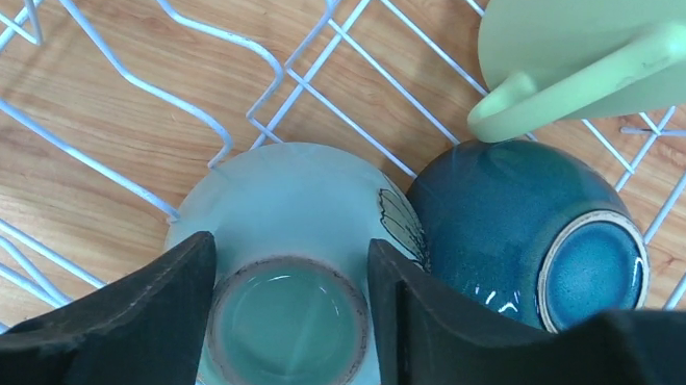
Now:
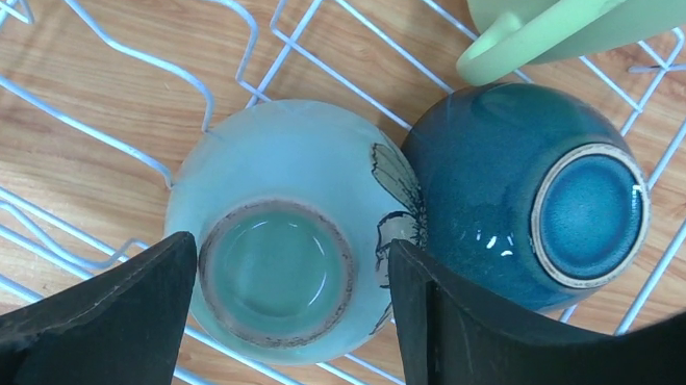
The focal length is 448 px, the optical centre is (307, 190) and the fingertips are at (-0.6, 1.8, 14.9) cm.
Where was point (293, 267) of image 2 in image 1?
[306, 326]
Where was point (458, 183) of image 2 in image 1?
[465, 239]
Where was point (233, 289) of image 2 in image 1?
[243, 349]
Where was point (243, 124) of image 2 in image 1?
[252, 165]
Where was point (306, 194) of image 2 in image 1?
[318, 248]
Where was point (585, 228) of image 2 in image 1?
[588, 292]
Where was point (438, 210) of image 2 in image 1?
[443, 264]
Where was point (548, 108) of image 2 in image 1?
[556, 170]
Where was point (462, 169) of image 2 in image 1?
[470, 224]
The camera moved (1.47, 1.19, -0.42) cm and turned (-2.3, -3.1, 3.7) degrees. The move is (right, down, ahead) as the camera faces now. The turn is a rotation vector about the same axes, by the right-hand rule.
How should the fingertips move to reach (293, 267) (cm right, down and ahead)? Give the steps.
Same point in image 1: (306, 326)
Lens distortion: small
Corrected for the turn = (306, 326) rotated by (2.3, 3.1, -3.7) degrees = (338, 306)
Disparity in x = 338 - 293 = 45 px
Pixels from centre = 338 - 307 = 31 px
Depth = (focal length · move right - pixels from centre · move ahead) / disparity = (448 · 1.47 - 31 · (-0.42)) / 45 = (658.56 - (-13.02)) / 45 = 671.58 / 45 = 14.9 cm
Right of the camera = (x - centre x) · depth / focal length = (293 - 307) · 14.9 / 448 = -0.5 cm
Down from the camera = (y - centre y) · depth / focal length = (267 - 190) · 14.9 / 448 = 2.6 cm
From the fingertips = (right, down, depth) - fingertips = (-0.5, 2.6, 14.9) - (-0.6, 1.8, 14.9) = (0.1, 0.8, 0.0) cm
Would the fingertips close on that exact spot? yes
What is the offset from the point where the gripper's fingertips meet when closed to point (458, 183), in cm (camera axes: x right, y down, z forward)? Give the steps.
Same point in image 1: (465, 239)
Lens distortion: small
Corrected for the turn = (465, 239) rotated by (2.3, 3.1, -3.7) degrees = (495, 210)
Disparity in x = 495 - 458 = 37 px
Pixels from centre = 495 - 307 = 188 px
Depth = (focal length · move right - pixels from centre · move ahead) / disparity = (448 · 1.47 - 188 · (-0.42)) / 37 = (658.56 - (-78.96)) / 37 = 737.52 / 37 = 19.9 cm
Right of the camera = (x - centre x) · depth / focal length = (458 - 307) · 19.9 / 448 = 6.7 cm
Down from the camera = (y - centre y) · depth / focal length = (183 - 190) · 19.9 / 448 = -0.3 cm
From the fingertips = (right, down, depth) - fingertips = (6.7, -0.3, 19.9) - (-0.6, 1.8, 14.9) = (7.3, -2.1, 5.0) cm
Would the fingertips close on that exact spot? no
